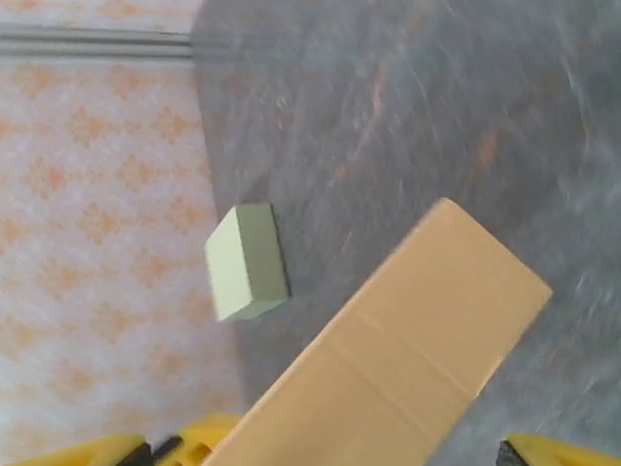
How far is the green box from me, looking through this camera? 56.0 cm.
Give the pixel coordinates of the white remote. I can't spot any white remote.
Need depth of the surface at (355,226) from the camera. 42.9 cm.
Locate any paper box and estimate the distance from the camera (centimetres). (380,389), 13.8 cm
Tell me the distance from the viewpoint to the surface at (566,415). 26.0 cm.
